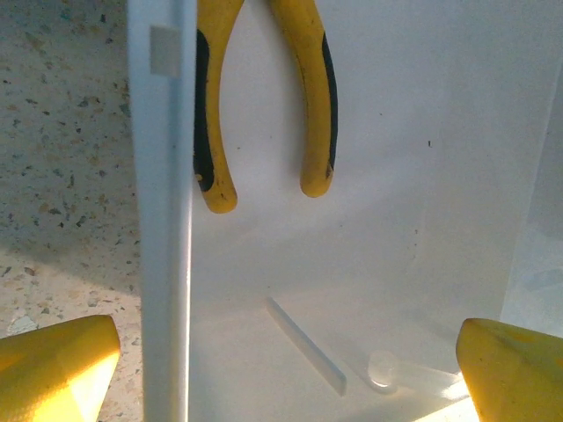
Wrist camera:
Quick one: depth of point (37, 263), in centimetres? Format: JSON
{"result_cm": 11.1}
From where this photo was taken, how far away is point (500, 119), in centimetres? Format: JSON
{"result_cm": 19.9}
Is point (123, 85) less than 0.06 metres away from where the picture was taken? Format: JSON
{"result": false}
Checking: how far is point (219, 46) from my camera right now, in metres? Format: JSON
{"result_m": 0.110}
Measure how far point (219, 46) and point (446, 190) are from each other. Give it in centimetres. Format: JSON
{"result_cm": 14.4}
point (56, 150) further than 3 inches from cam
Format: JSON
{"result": true}
